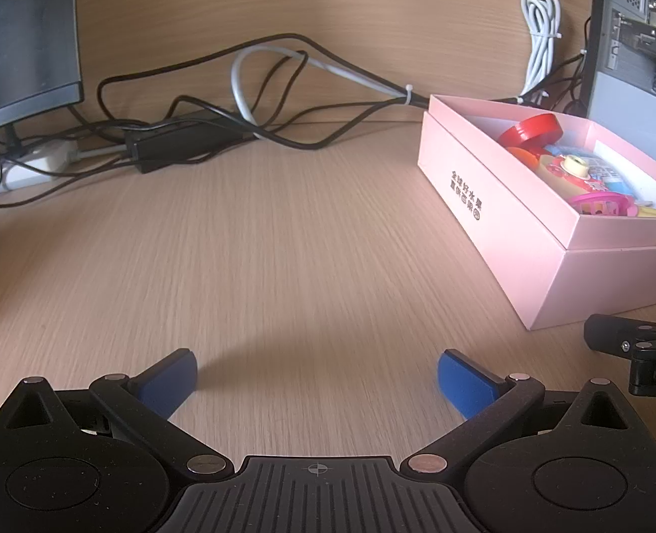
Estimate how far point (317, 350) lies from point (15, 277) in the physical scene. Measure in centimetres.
Approx. 21 cm
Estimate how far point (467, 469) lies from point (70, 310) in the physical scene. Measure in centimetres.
Approx. 20 cm
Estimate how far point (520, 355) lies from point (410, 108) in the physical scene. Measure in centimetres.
Approx. 33 cm
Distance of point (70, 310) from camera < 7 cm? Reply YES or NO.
NO
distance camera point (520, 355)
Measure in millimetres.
Approx. 155 mm
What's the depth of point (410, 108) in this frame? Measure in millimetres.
Approx. 396 mm
